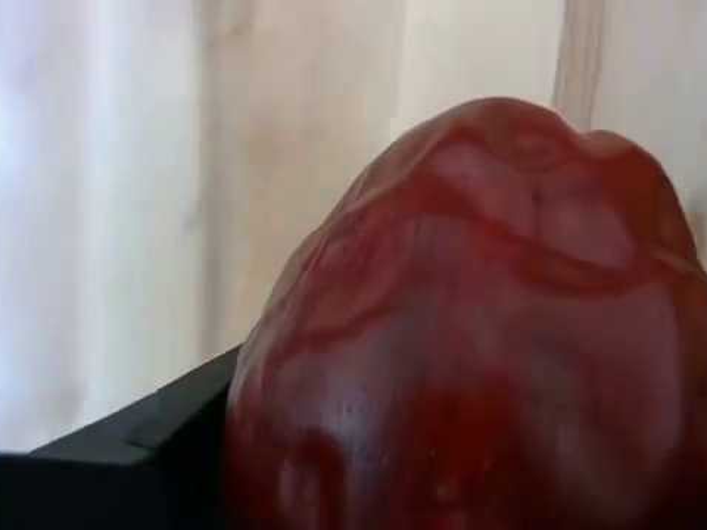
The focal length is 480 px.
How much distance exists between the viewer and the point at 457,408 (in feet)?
0.172

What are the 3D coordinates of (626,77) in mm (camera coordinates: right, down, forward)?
(79, -54, 131)

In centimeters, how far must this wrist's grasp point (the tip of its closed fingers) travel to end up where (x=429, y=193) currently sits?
5.3

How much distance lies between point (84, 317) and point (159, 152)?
57mm

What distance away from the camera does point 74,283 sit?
155 mm

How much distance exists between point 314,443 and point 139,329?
0.379 ft

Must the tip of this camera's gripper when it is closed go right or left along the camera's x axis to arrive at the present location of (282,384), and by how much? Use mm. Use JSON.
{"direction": "left", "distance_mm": 29}

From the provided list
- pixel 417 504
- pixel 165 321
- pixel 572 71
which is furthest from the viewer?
pixel 165 321

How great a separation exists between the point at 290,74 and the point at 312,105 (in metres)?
0.011

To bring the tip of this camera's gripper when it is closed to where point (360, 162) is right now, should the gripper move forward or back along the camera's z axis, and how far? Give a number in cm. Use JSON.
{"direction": "forward", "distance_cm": 3.4}

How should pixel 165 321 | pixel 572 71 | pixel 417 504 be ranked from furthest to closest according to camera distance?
pixel 165 321, pixel 572 71, pixel 417 504

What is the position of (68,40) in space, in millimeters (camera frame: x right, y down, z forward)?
(-83, -65, 146)

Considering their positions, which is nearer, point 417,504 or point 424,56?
point 417,504

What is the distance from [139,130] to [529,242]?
12.8 cm

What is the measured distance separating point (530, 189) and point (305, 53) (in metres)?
0.098

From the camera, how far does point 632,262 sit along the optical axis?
6.0 centimetres

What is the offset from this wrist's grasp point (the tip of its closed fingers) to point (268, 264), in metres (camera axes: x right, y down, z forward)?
(-0.045, -0.020, 0.040)

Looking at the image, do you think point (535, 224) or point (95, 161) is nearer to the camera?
point (535, 224)

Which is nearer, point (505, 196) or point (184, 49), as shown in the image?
point (505, 196)

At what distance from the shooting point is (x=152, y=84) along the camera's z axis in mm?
145

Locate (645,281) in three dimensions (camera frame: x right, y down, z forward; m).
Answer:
(0.038, 0.002, 0.058)

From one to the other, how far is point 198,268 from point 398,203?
0.328 ft

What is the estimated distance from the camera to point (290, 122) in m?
0.142

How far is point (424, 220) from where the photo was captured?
63 millimetres

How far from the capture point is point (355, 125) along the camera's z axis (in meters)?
0.140

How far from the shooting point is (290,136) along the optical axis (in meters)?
0.143

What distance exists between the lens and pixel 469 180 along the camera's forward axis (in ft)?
0.214
